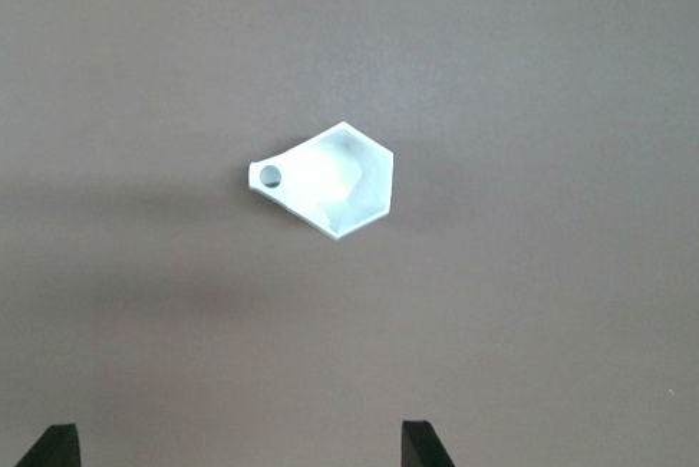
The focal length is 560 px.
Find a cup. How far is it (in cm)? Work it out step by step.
Position in the image: (330, 177)
Edges: (283, 206), (392, 157)
Apparent span = √((392 − 283)² + (206 − 157)²) = 120 px
Physical span ≈ 10.2 cm
Distance = focal length × physical span ÷ apparent span = 560 × 10.2 ÷ 120 = 47.6 cm
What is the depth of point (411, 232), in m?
0.527
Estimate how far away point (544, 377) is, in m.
0.547
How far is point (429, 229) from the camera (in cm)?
52.6
